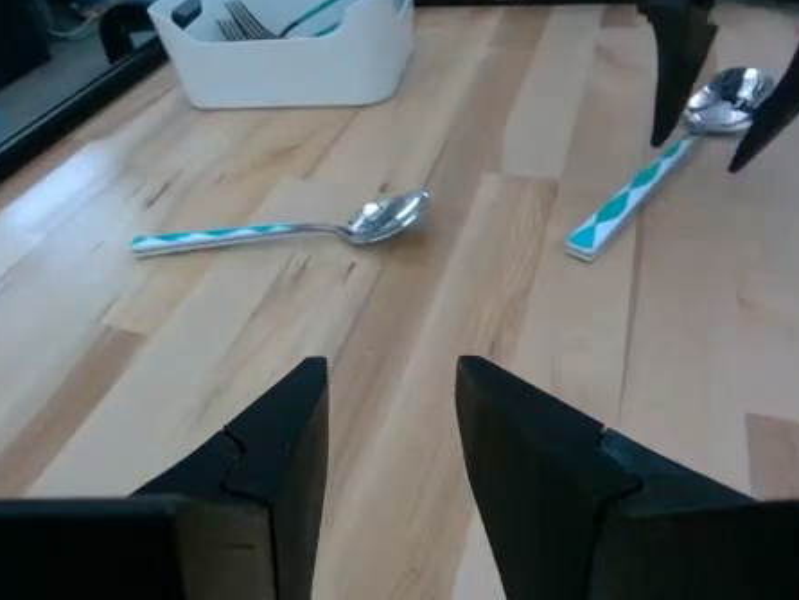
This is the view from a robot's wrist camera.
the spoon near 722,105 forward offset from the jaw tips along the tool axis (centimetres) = 27.7
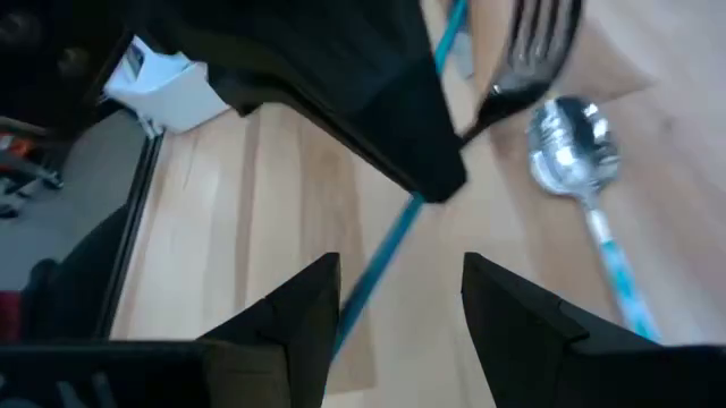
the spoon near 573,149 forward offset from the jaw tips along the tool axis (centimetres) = 7.4
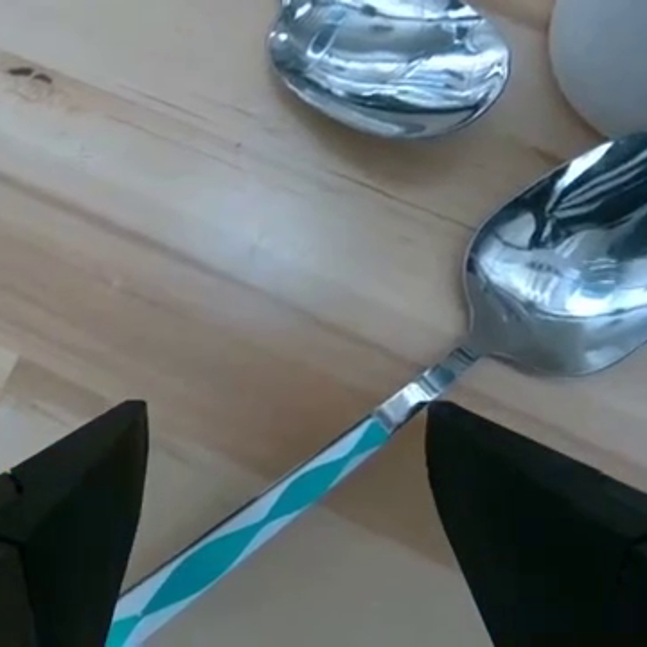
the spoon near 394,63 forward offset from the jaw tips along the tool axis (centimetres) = 2.9
